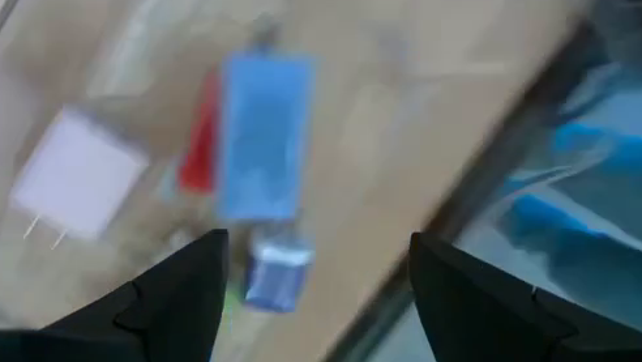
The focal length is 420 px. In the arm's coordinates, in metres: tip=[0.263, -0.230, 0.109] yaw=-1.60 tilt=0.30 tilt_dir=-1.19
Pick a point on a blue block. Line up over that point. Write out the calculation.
Blue block: pixel (264, 133)
Spot straight below the gripper: (276, 205)
Error right in the image: about -0.005 m
Error up in the image: about 0.025 m
Image right, in the arm's axes = (cos(yaw), sin(yaw)) = (cos(-1.60), sin(-1.60)) = (-0.029, -1.000)
Image up, in the arm's axes = (-sin(yaw), cos(yaw)) = (1.000, -0.029)
Move = error right * image right + error up * image up = -0.005 * (-0.029, -1.000) + 0.025 * (1.000, -0.029) = (0.025, 0.004) m
Target = tip + move = (0.263, -0.230) + (0.025, 0.004) = (0.288, -0.226) m
Length of the move = sqrt(0.025^2 + 0.004^2) = 0.025 m
Lined up to begin with (within 0.02 m)? 0.025 >= 0.02, so no
